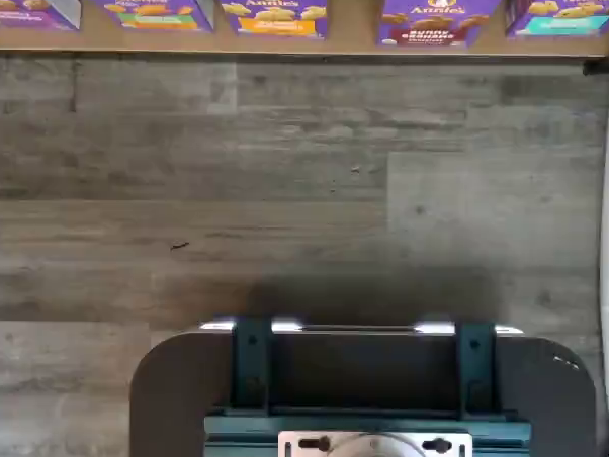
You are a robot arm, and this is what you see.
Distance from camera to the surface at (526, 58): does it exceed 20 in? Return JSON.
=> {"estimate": true}
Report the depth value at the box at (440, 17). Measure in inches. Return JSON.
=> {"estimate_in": 31.6}
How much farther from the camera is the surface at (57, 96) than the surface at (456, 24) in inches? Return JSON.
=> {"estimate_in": 7.8}
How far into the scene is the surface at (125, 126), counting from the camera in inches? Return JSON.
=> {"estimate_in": 40.2}
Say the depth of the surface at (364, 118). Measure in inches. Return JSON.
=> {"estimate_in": 39.4}
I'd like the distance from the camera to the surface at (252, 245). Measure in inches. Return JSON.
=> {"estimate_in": 39.6}
